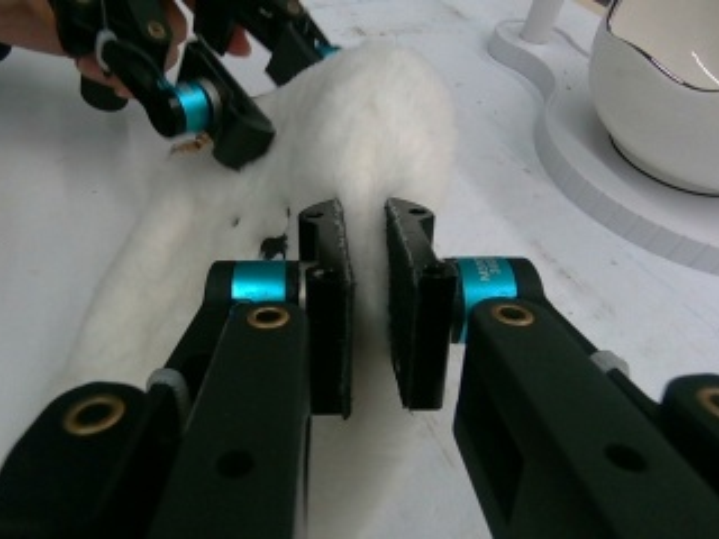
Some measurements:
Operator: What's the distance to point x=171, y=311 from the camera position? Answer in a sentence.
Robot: That's 17.2 cm.
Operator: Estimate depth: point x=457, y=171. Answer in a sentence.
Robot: It's about 26.8 cm away.
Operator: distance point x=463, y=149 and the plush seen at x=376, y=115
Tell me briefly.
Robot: Somewhere around 17.5 cm.
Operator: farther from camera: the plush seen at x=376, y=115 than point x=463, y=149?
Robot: no
